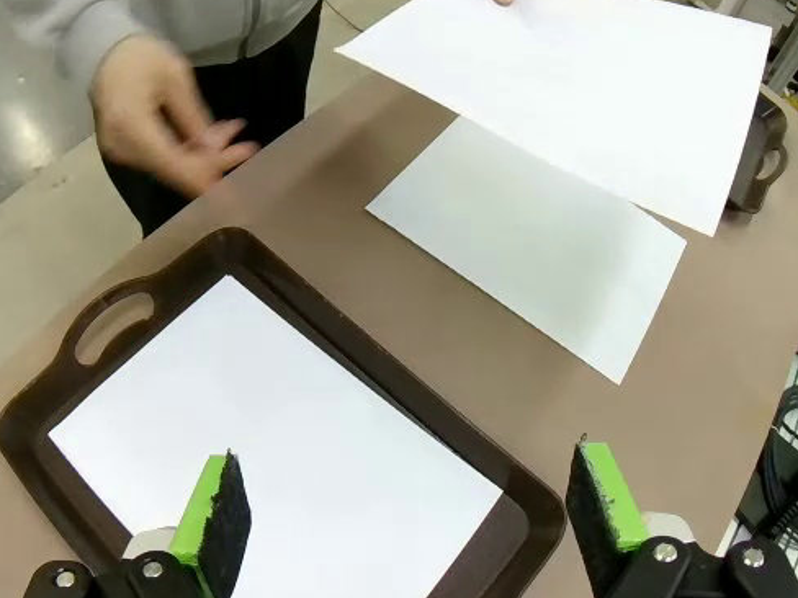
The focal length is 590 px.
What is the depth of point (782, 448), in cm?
63.3
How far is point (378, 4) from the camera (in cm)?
216.8
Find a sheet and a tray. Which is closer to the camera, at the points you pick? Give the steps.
Sheet: pixel (561, 250), depth ≈ 58.0 cm
Tray: pixel (511, 546), depth ≈ 42.7 cm
Comparison: 42.7 < 58.0
Closer: tray
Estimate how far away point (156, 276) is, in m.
0.48
